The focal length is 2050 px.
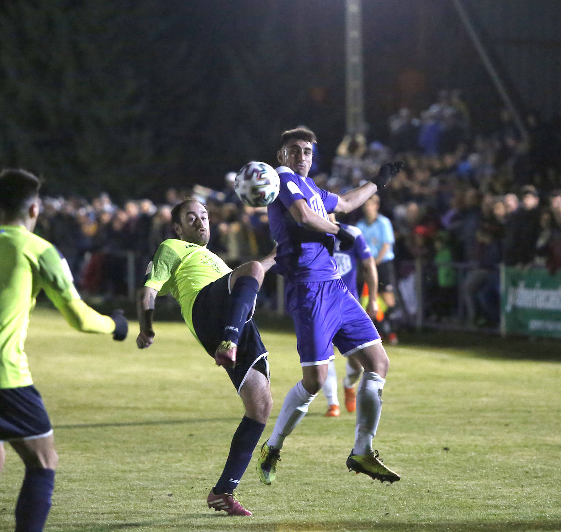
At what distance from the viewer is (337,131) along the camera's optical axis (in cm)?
7281

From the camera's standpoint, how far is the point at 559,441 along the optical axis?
647 inches

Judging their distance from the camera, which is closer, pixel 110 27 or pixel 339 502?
pixel 339 502

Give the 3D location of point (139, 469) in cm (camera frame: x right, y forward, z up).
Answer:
(-102, 1473, -146)

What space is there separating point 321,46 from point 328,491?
62675 mm

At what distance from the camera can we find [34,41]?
7681 centimetres

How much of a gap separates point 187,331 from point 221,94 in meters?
41.1

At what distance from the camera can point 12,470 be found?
14.7 metres

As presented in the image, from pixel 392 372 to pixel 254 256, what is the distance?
49.1 feet

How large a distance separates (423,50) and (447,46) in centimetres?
653

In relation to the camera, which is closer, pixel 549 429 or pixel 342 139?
pixel 549 429

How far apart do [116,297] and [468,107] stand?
32.8 ft

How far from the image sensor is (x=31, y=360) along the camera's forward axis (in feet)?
92.2

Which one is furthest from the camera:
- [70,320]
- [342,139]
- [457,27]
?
[342,139]

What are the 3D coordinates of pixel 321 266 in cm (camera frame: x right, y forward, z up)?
(27, 1358, 0)

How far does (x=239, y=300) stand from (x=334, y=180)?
94.9 feet

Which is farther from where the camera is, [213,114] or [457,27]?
[213,114]

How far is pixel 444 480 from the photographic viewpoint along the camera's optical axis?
13.8 meters

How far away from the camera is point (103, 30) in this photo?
76.7 metres

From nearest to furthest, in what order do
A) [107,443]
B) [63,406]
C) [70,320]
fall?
[70,320], [107,443], [63,406]

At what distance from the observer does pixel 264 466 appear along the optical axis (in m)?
13.4

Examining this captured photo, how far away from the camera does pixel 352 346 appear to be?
13.5 metres

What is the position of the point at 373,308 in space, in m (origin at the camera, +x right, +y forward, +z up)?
(0.82, 17.91, -0.37)
